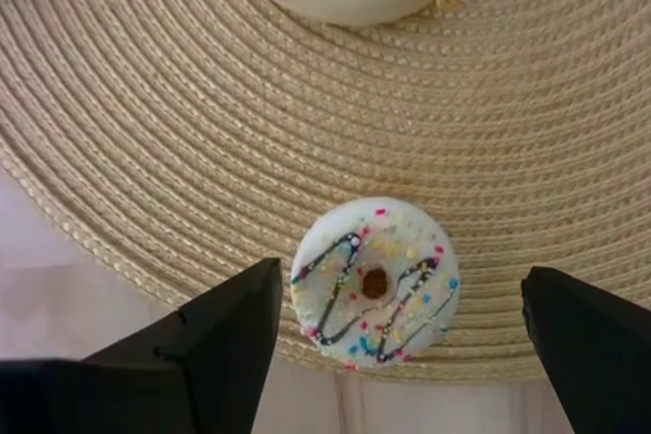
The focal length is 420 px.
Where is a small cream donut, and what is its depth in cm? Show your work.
Pixel: (375, 280)
Edge pixels: (294, 308), (455, 255)
Span in the image = √((455 − 294)² + (308 − 255)²) = 169 px
True span ≈ 4.7 cm
Distance from the camera = focal length × true span ÷ span in the image = 420 × 4.7 ÷ 169 = 11.7 cm
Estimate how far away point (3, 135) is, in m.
0.129
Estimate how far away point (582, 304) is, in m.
0.080
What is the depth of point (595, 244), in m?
0.130
